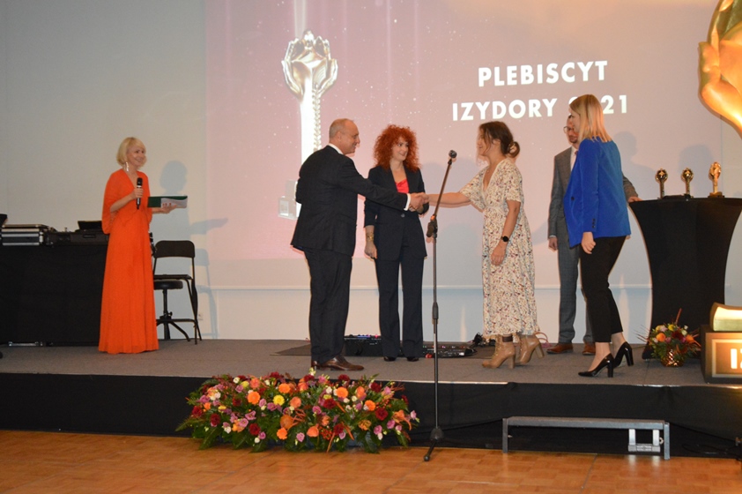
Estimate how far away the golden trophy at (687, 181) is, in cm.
785.0
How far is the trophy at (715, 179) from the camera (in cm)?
768.0
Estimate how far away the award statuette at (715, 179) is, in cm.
768.0
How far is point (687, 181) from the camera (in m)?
7.800
